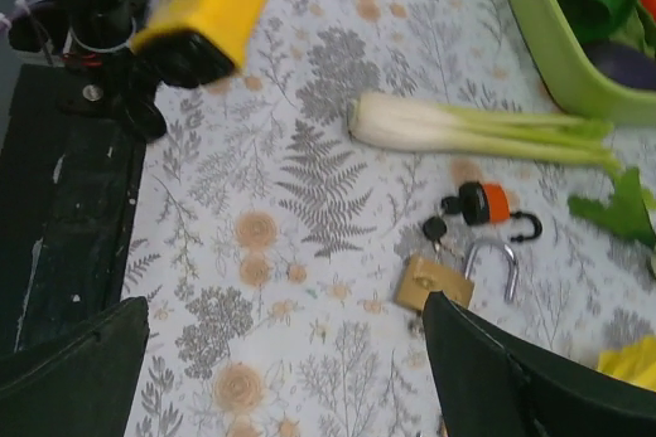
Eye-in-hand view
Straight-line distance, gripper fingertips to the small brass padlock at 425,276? 33.8 cm
